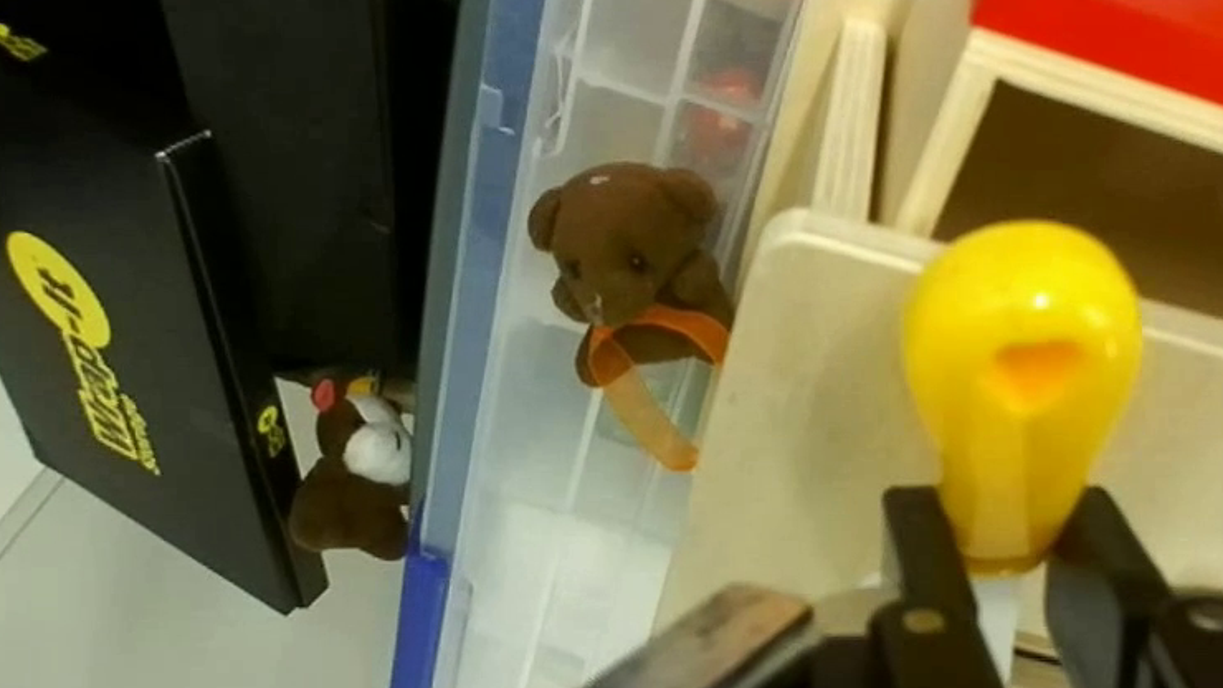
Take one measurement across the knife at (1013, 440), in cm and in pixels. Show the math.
Real span ≈ 2.5 cm
Endpoints: (910, 396), (1090, 474)
Apparent span = √((1090 - 910)² + (474 - 396)²) = 196 px
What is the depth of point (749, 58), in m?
0.271
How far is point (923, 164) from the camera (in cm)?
17.0
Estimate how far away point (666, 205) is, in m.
0.270
